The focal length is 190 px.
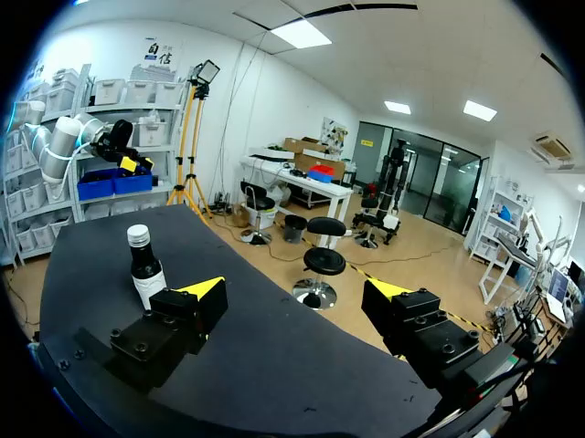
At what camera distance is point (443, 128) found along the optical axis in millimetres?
3149

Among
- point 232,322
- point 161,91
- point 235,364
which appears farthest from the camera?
point 161,91

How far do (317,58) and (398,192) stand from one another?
2.44 m

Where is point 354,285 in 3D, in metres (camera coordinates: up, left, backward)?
(-0.609, -0.521, -1.656)

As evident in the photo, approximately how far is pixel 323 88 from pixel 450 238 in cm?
415.3

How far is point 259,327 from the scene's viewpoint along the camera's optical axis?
34.1cm

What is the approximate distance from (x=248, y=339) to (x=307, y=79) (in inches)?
149.93

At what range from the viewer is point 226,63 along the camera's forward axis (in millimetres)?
1778

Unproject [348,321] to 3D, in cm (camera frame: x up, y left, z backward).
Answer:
(-75.6, -37.5, -124.4)

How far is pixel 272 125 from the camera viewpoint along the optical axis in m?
2.81

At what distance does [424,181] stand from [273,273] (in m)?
4.37

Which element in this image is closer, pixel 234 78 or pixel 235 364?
pixel 235 364

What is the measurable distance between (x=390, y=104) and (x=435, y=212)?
2822 millimetres

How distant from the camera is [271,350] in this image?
0.29 m

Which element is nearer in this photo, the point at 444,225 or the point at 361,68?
the point at 361,68

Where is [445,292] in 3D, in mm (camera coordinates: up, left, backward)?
(-826, -1666, -1581)

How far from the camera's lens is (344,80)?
280.0 cm

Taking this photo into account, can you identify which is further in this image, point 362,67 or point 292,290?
point 362,67

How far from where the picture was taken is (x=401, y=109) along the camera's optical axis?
10.319ft

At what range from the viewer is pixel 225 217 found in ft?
8.17

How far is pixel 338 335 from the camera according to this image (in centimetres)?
34.5

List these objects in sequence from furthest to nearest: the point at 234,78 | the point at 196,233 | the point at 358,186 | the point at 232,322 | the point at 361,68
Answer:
1. the point at 358,186
2. the point at 361,68
3. the point at 234,78
4. the point at 196,233
5. the point at 232,322

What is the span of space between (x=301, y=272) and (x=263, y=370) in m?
1.48
